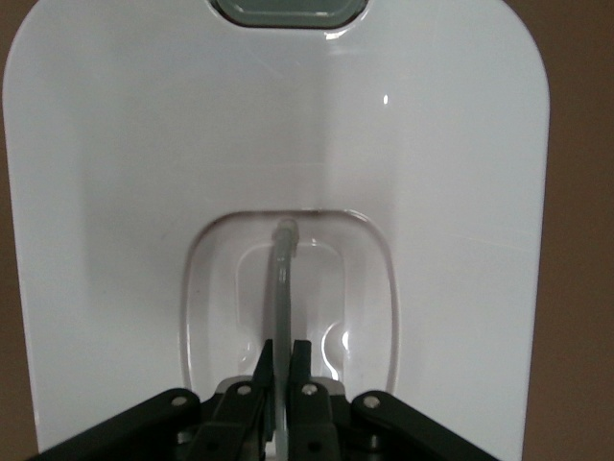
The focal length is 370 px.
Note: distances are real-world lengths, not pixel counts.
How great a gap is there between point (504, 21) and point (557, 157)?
0.080 metres

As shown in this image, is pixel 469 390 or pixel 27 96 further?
pixel 469 390

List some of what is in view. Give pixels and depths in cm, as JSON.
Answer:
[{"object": "lid", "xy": [126, 192], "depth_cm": 17.2}]

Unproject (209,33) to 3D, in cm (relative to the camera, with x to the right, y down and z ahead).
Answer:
(-4.4, -8.8, 16.2)

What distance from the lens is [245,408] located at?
10.8 cm

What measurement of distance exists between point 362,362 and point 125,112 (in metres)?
0.164

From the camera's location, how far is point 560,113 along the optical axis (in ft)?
0.637

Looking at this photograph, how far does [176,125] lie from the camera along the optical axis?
169 millimetres

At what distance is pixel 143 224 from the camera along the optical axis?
0.175 m

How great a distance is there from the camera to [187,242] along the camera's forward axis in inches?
7.02

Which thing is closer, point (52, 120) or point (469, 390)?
point (52, 120)

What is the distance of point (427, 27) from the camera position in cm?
16.4

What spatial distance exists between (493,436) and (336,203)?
15.2 cm

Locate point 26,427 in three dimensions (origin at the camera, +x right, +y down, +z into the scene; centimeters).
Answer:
(-15.8, 10.8, 20.6)

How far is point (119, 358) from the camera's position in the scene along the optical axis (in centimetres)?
18.1

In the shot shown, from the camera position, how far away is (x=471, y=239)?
0.591 feet

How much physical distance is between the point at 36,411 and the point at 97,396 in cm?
3.1
